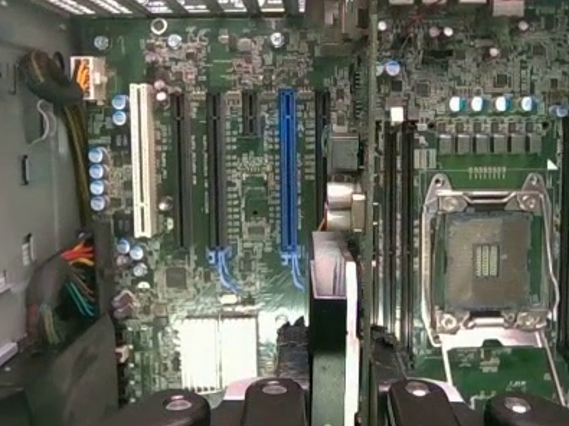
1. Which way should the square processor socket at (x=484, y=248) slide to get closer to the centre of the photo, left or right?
Left
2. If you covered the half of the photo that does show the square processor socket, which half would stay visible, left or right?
Left
